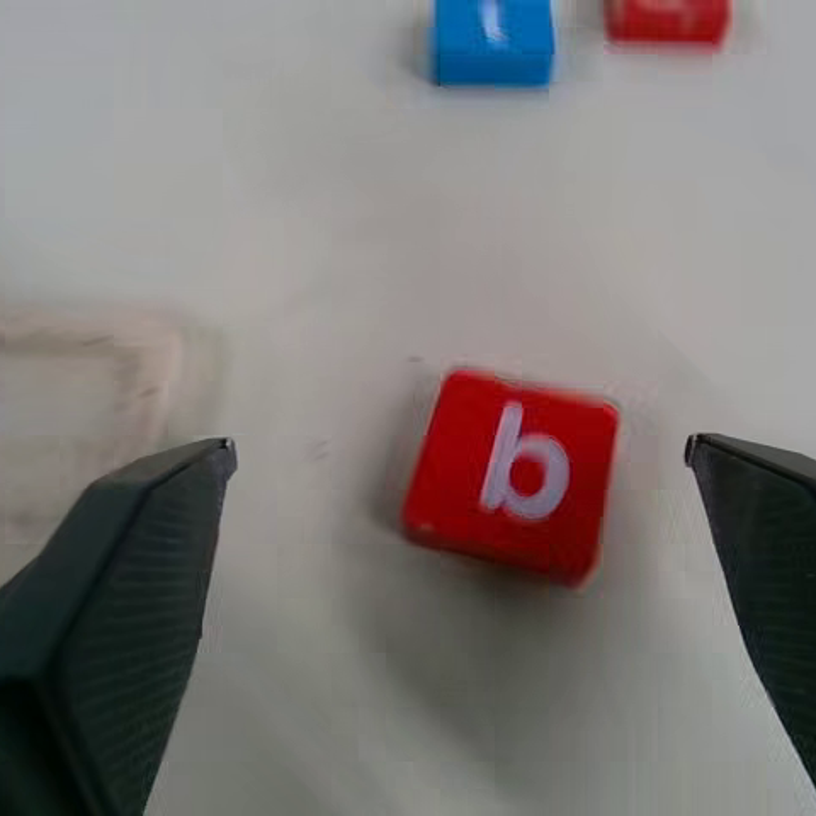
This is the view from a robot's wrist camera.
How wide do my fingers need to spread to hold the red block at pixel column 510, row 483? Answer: Maybe 3.4 centimetres.
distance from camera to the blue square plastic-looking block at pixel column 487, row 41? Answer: About 18.5 centimetres from the camera.
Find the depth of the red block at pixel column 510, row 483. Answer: 12.1 centimetres or so.
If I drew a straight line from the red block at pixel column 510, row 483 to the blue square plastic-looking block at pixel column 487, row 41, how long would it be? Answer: I'd say 13.2 centimetres.
